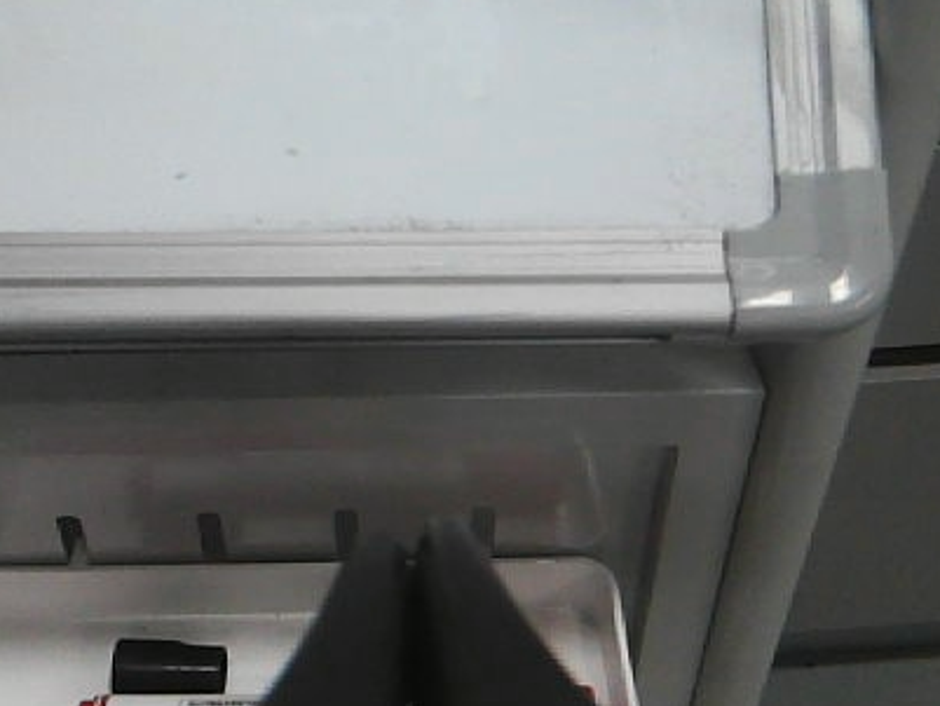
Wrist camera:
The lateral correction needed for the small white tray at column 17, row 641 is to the left.
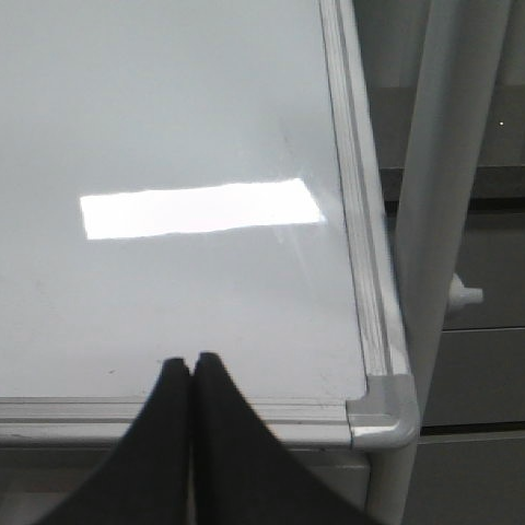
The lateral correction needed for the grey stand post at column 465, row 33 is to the right.
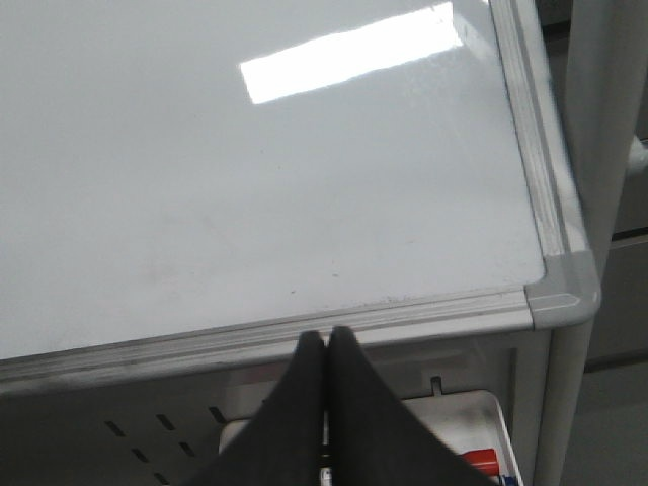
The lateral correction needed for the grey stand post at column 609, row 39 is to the right.
